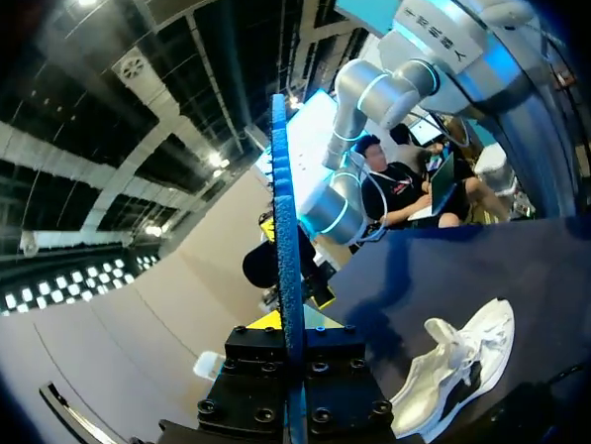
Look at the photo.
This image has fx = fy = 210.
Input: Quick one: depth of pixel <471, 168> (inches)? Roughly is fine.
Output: About 69 in.
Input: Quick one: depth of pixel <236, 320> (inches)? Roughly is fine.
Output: About 99 in.
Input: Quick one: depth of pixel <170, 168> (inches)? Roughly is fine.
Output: About 198 in.
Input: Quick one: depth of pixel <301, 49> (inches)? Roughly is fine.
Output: About 169 in.
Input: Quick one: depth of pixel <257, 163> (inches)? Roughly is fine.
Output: About 87 in.
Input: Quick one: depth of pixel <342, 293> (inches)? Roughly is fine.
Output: About 32 in.
